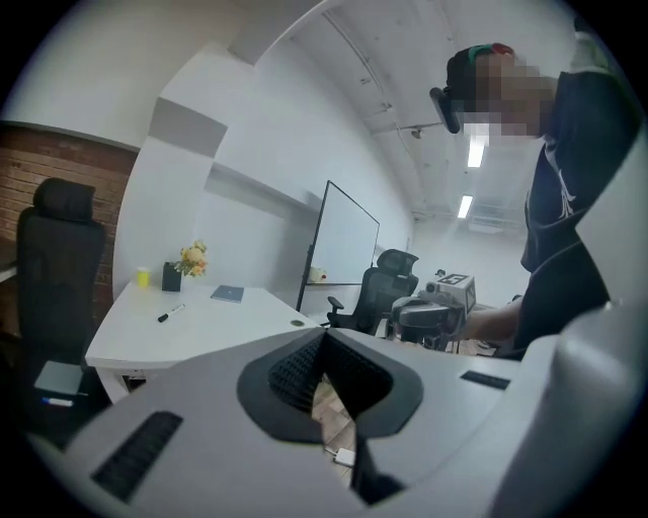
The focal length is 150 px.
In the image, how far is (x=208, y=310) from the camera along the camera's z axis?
52.8 centimetres

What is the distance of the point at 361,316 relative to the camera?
3.625 feet

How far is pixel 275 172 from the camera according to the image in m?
1.024

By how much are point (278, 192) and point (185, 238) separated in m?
0.722

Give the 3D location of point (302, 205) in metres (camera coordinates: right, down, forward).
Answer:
(-0.199, -0.460, 1.333)

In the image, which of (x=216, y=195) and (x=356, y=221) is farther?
(x=356, y=221)

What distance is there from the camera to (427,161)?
8.303ft

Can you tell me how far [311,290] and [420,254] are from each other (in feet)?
15.600

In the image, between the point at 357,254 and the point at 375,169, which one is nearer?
the point at 357,254

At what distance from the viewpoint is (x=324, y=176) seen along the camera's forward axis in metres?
1.422

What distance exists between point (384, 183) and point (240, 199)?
259.0 cm

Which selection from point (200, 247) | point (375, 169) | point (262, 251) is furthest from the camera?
point (375, 169)

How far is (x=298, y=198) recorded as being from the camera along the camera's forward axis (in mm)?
1228

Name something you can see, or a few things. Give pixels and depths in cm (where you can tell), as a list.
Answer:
- whiteboard (344, 243): 159.2 cm
- blue-grey notebook (228, 294): 74.9 cm
- white desk (201, 329): 40.0 cm
- black office chair (57, 272)
- black marker pen (169, 314)
- yellow cup (143, 275)

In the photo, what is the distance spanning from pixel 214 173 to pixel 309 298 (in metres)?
1.553

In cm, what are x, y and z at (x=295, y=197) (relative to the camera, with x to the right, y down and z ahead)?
(-24.0, -48.7, 120.3)

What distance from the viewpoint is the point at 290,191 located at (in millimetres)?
1153

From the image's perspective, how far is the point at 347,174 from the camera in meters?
1.715
